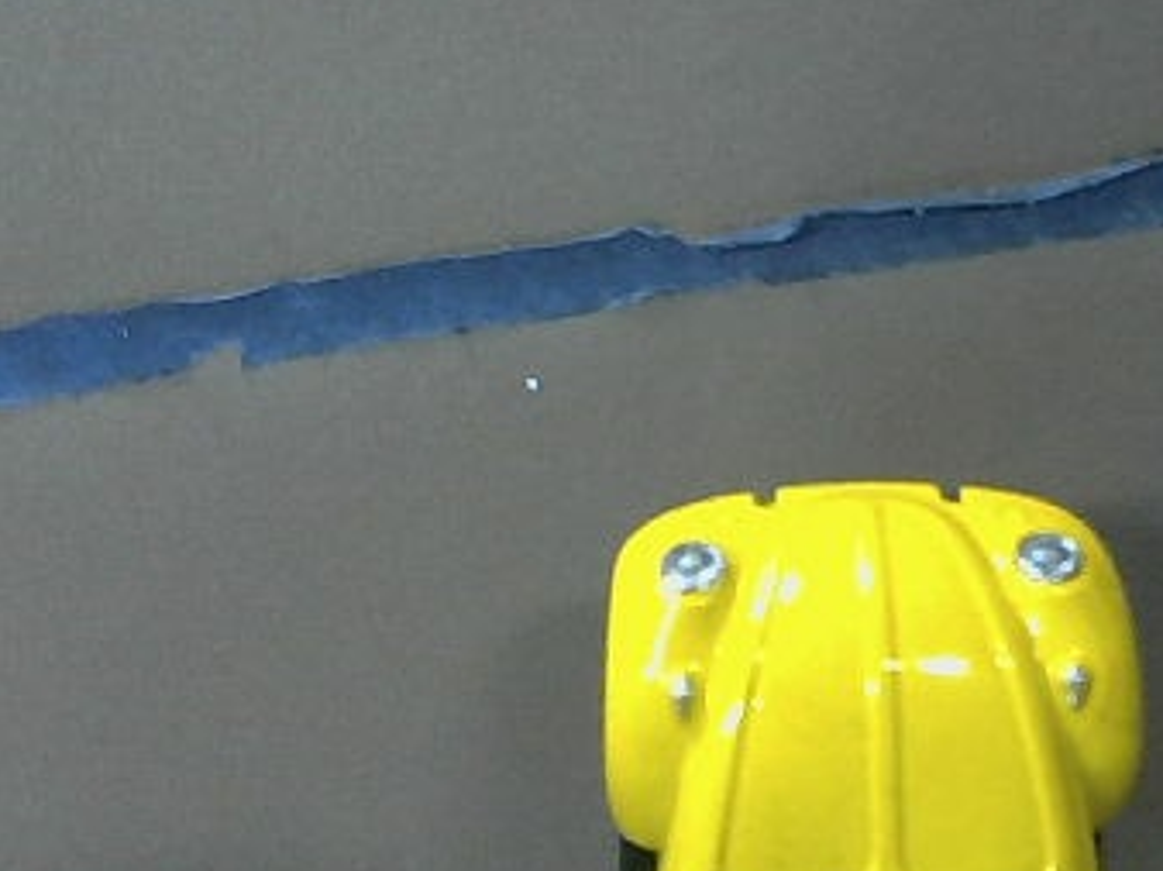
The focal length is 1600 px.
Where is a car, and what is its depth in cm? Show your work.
Pixel: (875, 714)
Endpoints: (607, 753), (1140, 753)
Span in pixels = 1140 - 607 = 533 px
Physical span: about 4.7 cm
Depth = focal length * physical span / span in pixels = 1600 * 4.7 / 533 = 14.1 cm
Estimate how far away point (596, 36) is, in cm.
19.2
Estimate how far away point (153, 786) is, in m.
0.19
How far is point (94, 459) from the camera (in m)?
0.19
